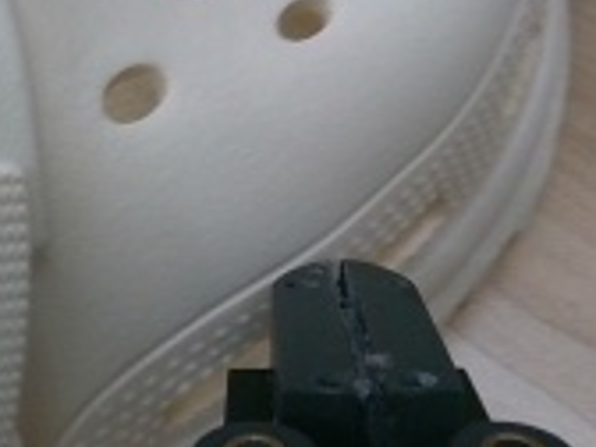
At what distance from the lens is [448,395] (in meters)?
0.077

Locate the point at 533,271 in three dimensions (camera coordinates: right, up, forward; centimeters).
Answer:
(4.6, -0.9, 15.0)

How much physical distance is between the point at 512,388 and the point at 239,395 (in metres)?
0.070

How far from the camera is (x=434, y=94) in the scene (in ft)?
0.423

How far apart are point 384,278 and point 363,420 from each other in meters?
0.032

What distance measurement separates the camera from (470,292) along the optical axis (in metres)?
0.149

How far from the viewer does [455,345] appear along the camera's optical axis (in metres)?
0.144

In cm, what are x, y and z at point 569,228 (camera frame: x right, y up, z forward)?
(5.3, -0.1, 15.4)

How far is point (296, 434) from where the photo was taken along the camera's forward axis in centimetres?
7.3

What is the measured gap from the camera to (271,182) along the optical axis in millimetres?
116

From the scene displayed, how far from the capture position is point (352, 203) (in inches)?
4.20

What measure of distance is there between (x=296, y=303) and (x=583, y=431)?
7.0cm

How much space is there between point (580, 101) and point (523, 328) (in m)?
0.053

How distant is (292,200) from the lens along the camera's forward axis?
0.098 metres

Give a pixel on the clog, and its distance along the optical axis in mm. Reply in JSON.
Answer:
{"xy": [235, 129], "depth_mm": 115}
